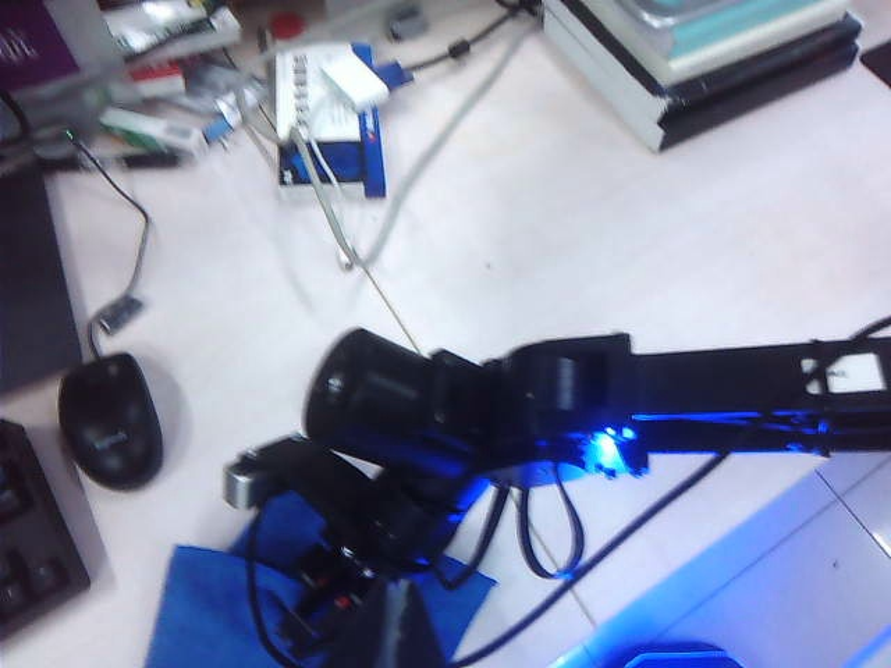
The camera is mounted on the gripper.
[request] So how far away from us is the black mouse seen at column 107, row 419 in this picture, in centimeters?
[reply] 45.4 cm
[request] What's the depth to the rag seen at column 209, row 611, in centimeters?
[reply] 41.1 cm
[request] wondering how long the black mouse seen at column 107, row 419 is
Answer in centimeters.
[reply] 10.4 cm
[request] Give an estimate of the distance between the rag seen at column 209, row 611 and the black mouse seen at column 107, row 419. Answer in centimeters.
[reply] 15.4 cm
